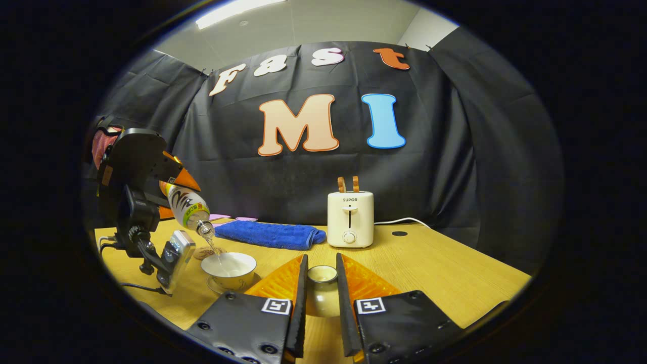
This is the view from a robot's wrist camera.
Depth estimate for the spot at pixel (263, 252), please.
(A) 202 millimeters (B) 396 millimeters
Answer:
(B)
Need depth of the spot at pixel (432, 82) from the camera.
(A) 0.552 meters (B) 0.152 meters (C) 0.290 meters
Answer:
(A)
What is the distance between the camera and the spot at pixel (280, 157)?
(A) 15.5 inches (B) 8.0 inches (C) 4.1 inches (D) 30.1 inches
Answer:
(D)
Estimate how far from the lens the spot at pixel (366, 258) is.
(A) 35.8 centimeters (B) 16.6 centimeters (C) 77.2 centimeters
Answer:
(A)
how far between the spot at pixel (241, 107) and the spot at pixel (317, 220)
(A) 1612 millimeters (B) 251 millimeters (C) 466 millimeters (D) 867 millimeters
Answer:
(D)
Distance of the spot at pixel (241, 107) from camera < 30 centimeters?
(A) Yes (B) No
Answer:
(B)
